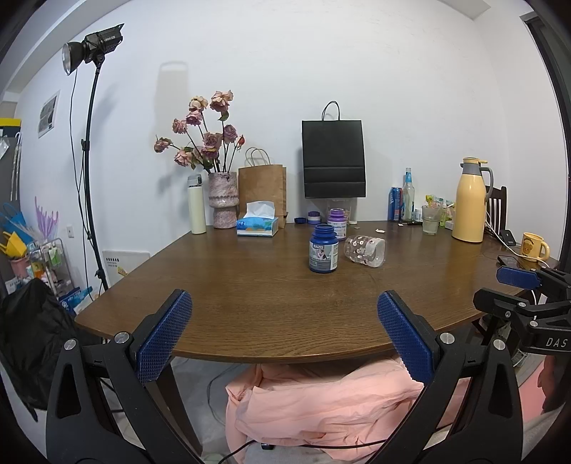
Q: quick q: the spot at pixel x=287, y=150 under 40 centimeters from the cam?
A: no
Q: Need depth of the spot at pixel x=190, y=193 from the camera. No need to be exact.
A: 80 centimeters, roughly.
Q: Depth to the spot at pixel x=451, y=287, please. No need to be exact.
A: Its depth is about 34 centimeters.
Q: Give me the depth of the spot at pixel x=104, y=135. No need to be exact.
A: It's 90 centimeters away.
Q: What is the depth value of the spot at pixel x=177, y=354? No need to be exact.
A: Looks like 23 centimeters.
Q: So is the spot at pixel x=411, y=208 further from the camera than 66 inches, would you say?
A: no
